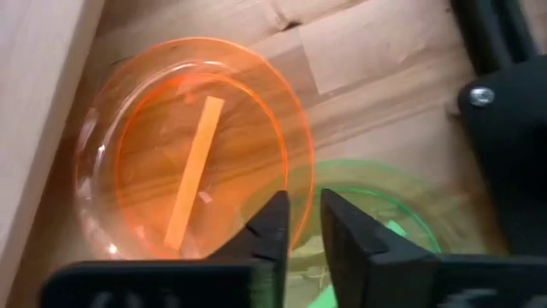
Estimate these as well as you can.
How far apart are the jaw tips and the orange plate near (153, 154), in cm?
12.7cm
